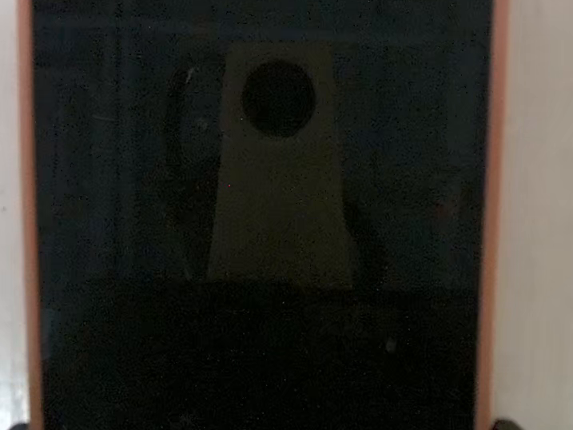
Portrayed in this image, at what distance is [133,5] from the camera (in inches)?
3.12

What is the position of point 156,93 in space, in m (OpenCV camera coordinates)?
(-0.021, -0.018, 0.082)

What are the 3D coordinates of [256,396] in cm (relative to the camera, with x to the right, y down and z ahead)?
(-0.5, 2.7, 9.0)

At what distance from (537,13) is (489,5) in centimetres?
1.6

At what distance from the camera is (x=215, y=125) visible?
84 mm

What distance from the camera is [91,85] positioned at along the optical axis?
81 millimetres

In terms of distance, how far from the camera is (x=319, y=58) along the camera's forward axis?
0.272ft

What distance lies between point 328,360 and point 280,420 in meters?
0.012

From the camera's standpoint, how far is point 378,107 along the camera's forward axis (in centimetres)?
8.4

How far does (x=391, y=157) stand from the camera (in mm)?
86

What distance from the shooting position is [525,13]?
92 millimetres

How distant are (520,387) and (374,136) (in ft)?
0.172

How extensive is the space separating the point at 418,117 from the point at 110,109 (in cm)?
4.8

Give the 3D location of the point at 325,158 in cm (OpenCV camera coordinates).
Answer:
(0.6, -0.9, 8.6)

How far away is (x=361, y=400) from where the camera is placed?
91mm

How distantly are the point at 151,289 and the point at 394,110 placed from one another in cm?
4.7

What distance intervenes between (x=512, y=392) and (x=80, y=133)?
8.7 centimetres

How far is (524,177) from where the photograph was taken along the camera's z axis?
0.097 metres
